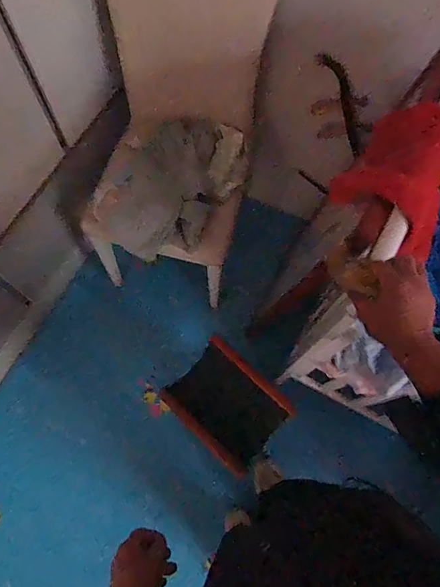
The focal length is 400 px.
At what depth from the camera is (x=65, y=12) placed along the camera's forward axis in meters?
0.991

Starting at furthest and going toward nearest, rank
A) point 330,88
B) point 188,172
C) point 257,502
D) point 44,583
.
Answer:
point 188,172 → point 330,88 → point 257,502 → point 44,583

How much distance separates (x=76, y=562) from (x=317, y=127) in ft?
3.522

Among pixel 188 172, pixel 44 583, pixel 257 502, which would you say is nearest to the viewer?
pixel 44 583

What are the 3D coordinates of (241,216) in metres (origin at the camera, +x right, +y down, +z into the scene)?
(0.058, -0.216, 1.114)

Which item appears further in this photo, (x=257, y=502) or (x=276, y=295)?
(x=276, y=295)

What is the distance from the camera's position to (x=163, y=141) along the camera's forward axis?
1.122 m

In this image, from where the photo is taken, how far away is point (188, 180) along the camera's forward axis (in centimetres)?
110.9

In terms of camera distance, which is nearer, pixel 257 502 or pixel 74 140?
pixel 257 502

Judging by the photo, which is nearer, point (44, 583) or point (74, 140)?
point (44, 583)

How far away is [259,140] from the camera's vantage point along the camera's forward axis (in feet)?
3.647

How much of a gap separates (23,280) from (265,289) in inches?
27.72

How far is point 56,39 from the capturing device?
3.345 ft

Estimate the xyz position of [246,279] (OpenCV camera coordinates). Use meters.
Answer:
(0.075, -0.043, 1.151)

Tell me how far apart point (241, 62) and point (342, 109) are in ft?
0.939

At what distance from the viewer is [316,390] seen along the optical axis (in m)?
1.147

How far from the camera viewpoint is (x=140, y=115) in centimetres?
110.7

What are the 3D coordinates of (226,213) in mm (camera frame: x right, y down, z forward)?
(18, -235, 1160)

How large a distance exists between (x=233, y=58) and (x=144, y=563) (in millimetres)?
1079

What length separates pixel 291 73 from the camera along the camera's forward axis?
1017 millimetres

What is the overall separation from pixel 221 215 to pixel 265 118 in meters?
0.288

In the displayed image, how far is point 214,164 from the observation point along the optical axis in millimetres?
1123

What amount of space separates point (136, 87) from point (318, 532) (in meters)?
1.129
